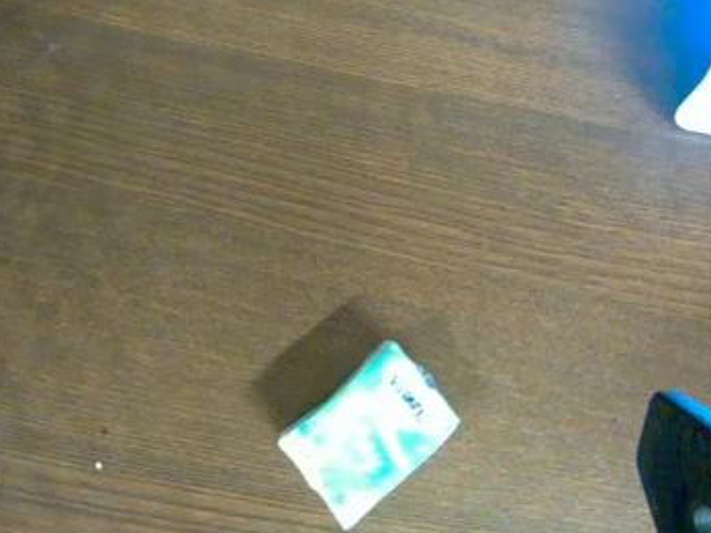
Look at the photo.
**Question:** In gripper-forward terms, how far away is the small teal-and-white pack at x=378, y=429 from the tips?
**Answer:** 16.6 centimetres

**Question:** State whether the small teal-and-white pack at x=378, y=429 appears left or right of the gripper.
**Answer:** right

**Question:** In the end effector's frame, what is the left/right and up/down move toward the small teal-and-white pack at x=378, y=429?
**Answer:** right: 2.9 centimetres, then down: 16.7 centimetres

